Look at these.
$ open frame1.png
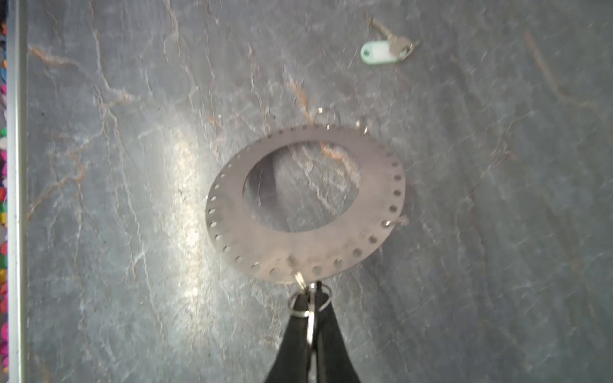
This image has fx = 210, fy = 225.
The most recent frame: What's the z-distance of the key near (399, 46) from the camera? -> 0.224 meters
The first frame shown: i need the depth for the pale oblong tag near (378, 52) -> 0.223 meters
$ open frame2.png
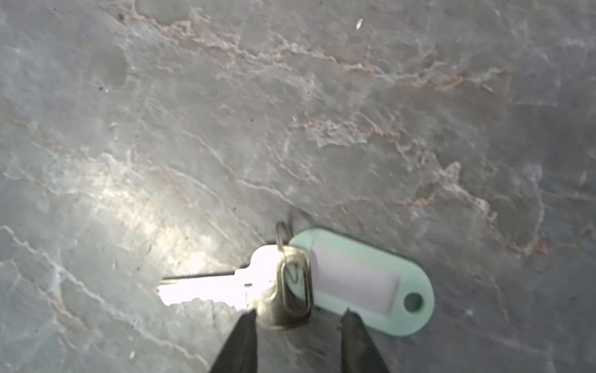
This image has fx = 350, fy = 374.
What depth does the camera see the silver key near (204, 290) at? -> 0.123 meters
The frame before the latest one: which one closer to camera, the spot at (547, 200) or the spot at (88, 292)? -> the spot at (88, 292)
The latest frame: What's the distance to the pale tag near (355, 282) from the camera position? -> 0.119 meters
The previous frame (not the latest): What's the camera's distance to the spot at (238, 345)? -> 0.182 meters
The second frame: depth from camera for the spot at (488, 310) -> 0.117 meters
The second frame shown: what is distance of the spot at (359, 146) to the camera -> 0.116 meters
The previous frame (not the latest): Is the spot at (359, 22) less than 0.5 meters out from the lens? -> yes
